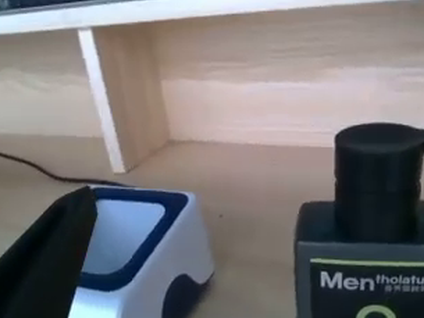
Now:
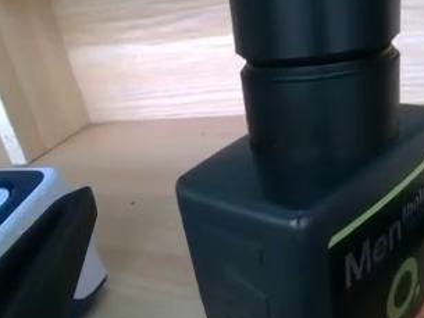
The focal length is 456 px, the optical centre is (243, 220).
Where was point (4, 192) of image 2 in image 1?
[161, 208]
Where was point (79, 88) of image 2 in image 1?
[167, 111]
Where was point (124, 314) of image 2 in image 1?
[226, 299]
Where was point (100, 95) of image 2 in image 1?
[184, 118]
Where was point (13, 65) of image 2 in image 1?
[123, 94]
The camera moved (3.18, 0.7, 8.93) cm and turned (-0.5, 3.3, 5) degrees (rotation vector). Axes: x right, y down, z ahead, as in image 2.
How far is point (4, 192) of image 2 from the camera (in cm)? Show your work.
Same point in image 1: (161, 208)
Lens distortion: small
Corrected for the turn = (161, 208) rotated by (0.5, -3.3, -5) degrees = (133, 212)
Disparity in x = 133 - 4 = 129 px
Pixels from centre = 133 - 243 = -110 px
Depth = (focal length · move right - pixels from centre · move ahead) / disparity = (456 · 3.18 - (-110) · 8.93) / 129 = (1450.08 - (-982.3)) / 129 = 2432.38 / 129 = 18.9 cm
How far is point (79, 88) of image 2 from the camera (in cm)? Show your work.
Same point in image 1: (167, 111)
Lens distortion: small
Corrected for the turn = (167, 111) rotated by (0.5, -3.3, -5) degrees = (130, 114)
Disparity in x = 130 - 79 = 51 px
Pixels from centre = 130 - 243 = -113 px
Depth = (focal length · move right - pixels from centre · move ahead) / disparity = (456 · 3.18 - (-113) · 8.93) / 51 = (1450.08 - (-1009.09)) / 51 = 2459.17 / 51 = 48.2 cm
